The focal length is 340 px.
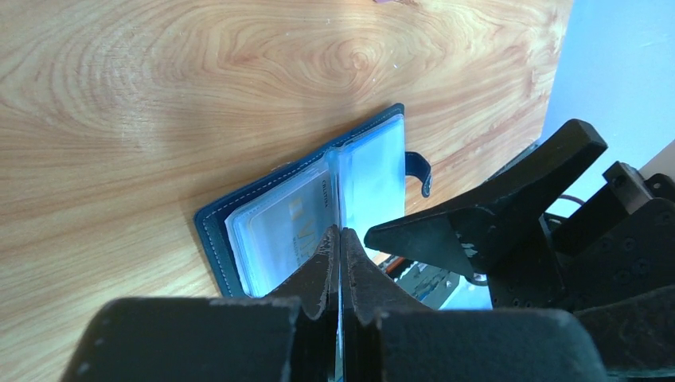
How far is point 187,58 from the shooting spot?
0.424 ft

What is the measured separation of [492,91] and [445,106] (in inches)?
4.65

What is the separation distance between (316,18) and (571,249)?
16.7cm

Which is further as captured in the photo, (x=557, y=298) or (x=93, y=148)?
(x=557, y=298)

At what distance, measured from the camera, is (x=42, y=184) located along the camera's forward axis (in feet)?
0.351

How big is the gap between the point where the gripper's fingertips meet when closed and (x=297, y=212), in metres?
0.041

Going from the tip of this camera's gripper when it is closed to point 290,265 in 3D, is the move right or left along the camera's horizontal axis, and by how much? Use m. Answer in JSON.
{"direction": "left", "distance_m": 0.028}

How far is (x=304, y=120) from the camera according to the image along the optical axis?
0.184 meters

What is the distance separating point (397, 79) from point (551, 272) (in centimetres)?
15.3

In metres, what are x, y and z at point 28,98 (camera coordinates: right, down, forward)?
(-0.092, -0.028, 0.099)

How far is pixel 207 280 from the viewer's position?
0.165 metres

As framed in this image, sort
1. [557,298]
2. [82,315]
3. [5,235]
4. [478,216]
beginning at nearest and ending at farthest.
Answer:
[5,235] < [82,315] < [557,298] < [478,216]

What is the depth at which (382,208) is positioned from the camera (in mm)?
246

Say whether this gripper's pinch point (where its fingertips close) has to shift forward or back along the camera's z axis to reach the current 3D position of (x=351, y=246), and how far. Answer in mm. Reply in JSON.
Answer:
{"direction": "back", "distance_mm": 32}

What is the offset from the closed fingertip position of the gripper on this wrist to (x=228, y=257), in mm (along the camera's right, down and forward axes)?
(-53, 12, 12)

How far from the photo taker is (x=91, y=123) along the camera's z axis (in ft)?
0.367

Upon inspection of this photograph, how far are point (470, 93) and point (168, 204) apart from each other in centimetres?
30.2

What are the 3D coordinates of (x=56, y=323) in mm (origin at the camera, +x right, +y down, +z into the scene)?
(-102, 46, 121)

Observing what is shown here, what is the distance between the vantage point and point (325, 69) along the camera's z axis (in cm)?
18.5

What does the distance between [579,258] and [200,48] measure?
0.178m

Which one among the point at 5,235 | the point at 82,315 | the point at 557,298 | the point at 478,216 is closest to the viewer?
the point at 5,235

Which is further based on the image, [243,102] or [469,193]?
[469,193]

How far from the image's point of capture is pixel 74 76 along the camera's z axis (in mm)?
105

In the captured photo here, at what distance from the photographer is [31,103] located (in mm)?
100

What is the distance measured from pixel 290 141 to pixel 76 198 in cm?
9.5

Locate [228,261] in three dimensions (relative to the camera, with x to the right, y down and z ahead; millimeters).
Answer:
(-55, 32, 163)

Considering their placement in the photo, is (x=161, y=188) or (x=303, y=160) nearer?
(x=161, y=188)
